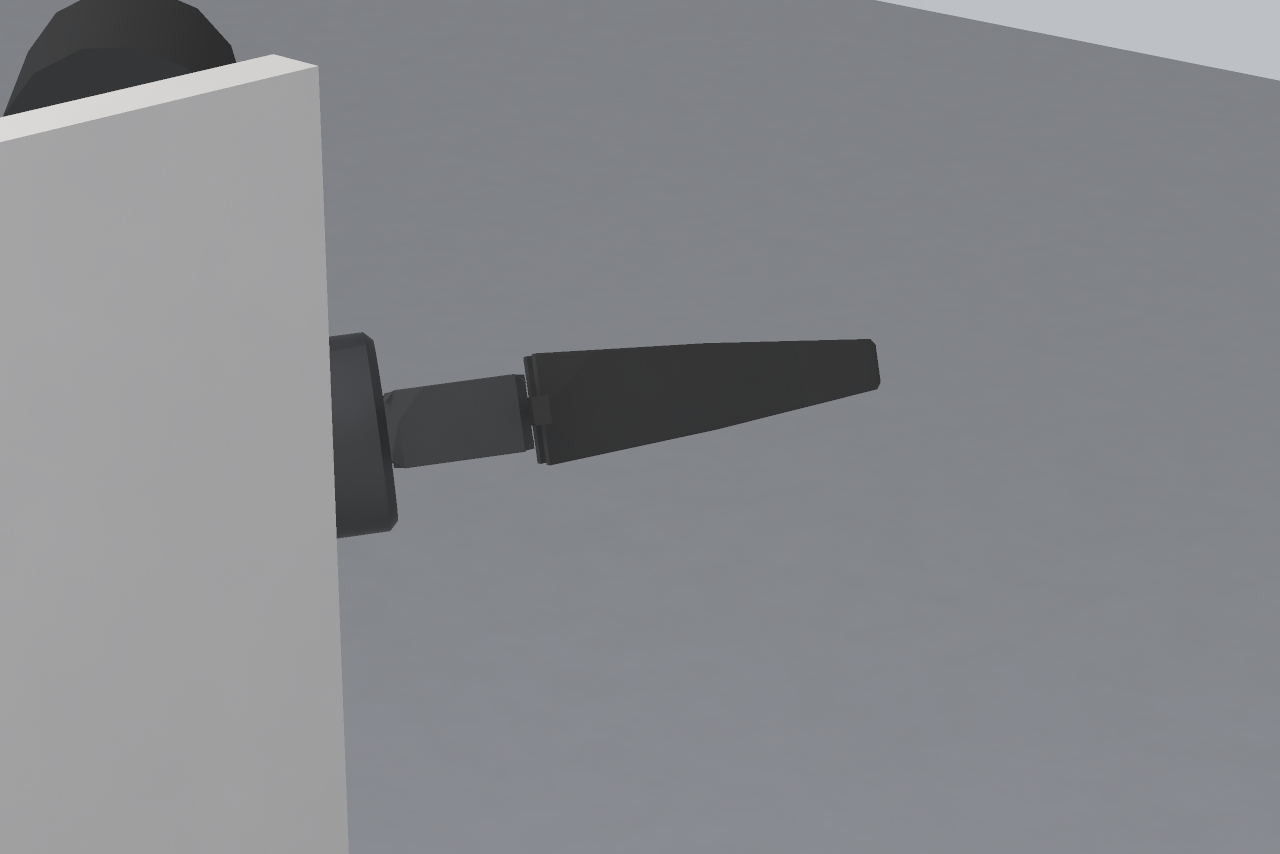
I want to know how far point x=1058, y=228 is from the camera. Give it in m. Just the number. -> 4.4
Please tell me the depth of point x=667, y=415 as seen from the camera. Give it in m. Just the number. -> 0.9
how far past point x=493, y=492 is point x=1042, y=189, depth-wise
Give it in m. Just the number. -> 1.2
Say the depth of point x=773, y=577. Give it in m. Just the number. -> 3.2
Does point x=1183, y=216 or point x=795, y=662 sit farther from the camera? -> point x=1183, y=216
